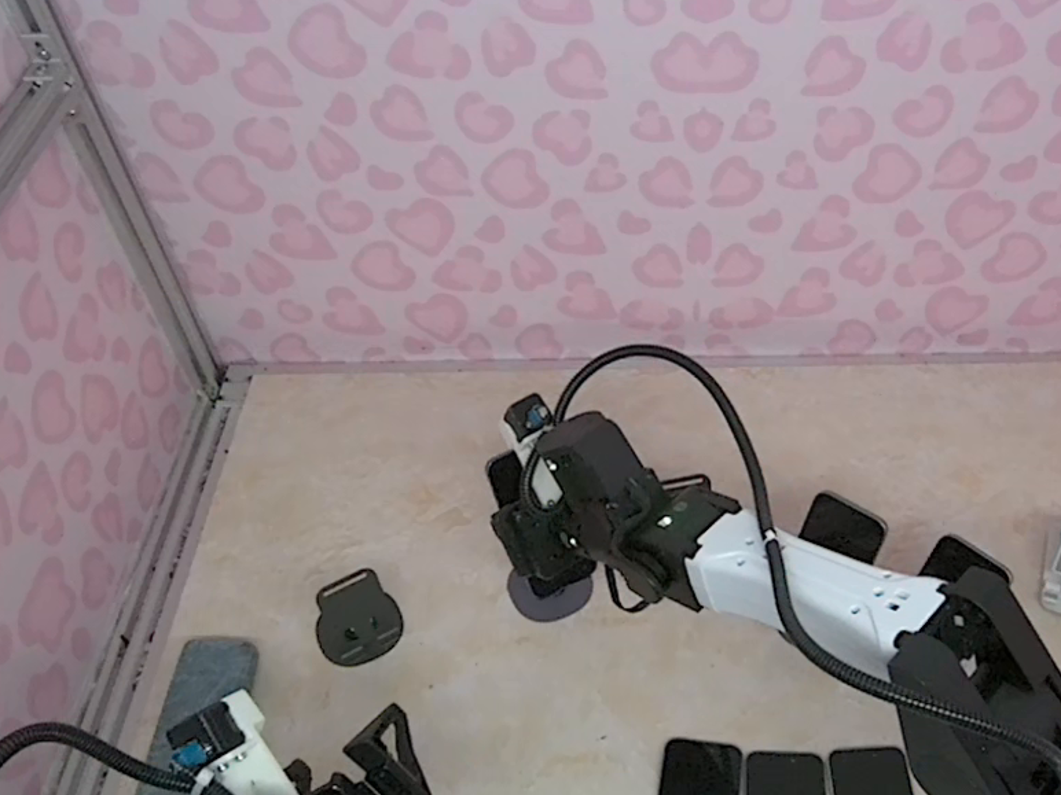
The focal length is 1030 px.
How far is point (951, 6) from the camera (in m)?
0.943
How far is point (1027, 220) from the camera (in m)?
1.121
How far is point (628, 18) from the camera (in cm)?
94.9
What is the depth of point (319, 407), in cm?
119.5
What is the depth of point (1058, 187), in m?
1.091
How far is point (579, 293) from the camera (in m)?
1.184
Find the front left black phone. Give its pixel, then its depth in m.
(786, 790), 0.890 m
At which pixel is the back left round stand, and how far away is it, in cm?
(564, 602), 100.7 cm
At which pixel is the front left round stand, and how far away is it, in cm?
(356, 624), 96.1 cm
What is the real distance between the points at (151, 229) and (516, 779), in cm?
69.0
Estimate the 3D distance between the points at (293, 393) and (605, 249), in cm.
40.6
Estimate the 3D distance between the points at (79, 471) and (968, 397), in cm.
96.1
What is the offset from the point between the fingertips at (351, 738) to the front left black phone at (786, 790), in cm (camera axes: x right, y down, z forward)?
33.4, 8.7, 15.0
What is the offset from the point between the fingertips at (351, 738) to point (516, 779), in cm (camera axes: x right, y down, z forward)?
9.7, 8.4, 17.0
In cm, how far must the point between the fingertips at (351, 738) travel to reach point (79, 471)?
47.6
